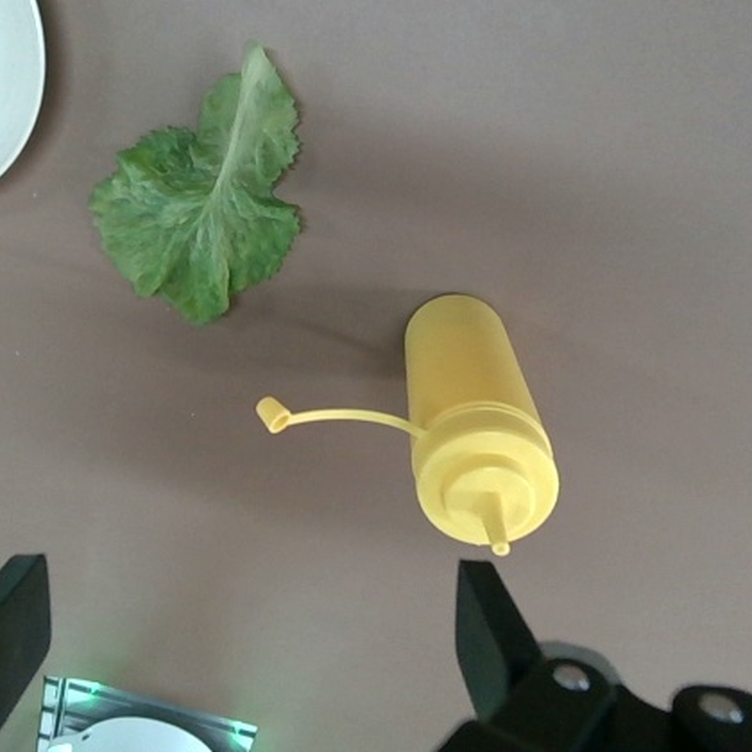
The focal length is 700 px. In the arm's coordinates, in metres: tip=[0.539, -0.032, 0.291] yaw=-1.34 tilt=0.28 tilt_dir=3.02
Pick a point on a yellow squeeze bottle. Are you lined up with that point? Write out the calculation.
Yellow squeeze bottle: pixel (486, 475)
Going straight down, the gripper lands at: (328, 246)
Error right in the picture ≈ 0.071 m
Error up in the picture ≈ -0.035 m
Picture right, in the arm's axes = (cos(yaw), sin(yaw)) = (cos(-1.34), sin(-1.34)) = (0.229, -0.973)
Picture up, in the arm's axes = (-sin(yaw), cos(yaw)) = (0.973, 0.229)
Move = error right · picture right + error up · picture up = 0.071 · (0.229, -0.973) + (-0.035) · (0.973, 0.229) = (-0.018, -0.077) m
Target = tip + move = (0.539, -0.032) + (-0.018, -0.077) = (0.521, -0.109) m
Distance to move = √((-0.018)² + (-0.077)²) = 0.079 m
Lined up (within 0.02 m)? 0.079 ≥ 0.02, so no
